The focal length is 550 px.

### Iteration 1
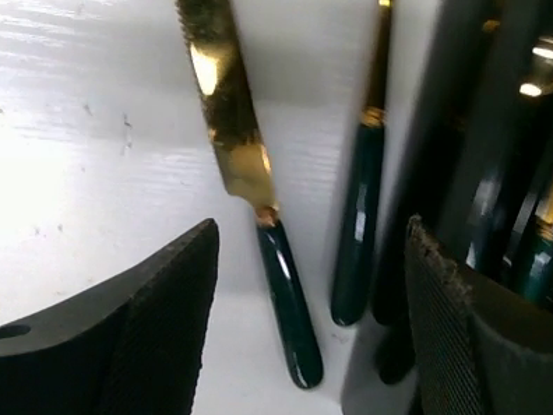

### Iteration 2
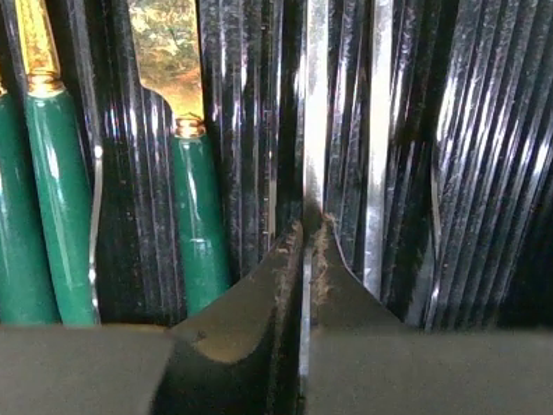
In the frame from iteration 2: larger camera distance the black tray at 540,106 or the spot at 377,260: the spot at 377,260

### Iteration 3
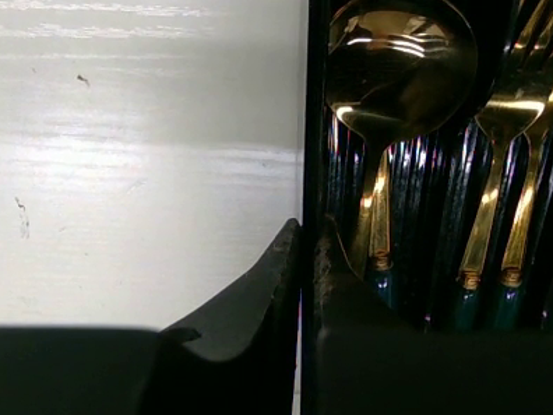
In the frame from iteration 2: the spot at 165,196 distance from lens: 15.8 centimetres
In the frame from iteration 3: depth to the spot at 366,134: 15.6 centimetres
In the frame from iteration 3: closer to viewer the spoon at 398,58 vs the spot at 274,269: the spot at 274,269
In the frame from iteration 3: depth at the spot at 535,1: 13.9 centimetres
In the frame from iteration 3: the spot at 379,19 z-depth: 14.0 centimetres
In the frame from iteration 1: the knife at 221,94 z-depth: 16.5 centimetres
